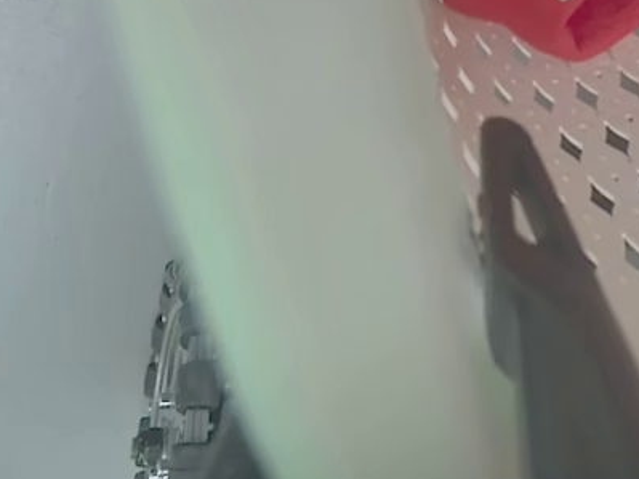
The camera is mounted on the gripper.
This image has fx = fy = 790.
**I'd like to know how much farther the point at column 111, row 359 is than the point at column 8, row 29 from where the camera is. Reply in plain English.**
The gap is 114mm.

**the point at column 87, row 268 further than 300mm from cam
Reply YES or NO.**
YES

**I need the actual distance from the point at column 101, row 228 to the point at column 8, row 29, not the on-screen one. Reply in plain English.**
approx 132mm

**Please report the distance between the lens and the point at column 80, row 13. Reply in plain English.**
Close to 446mm.

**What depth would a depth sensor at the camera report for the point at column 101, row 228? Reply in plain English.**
Roughly 518mm.

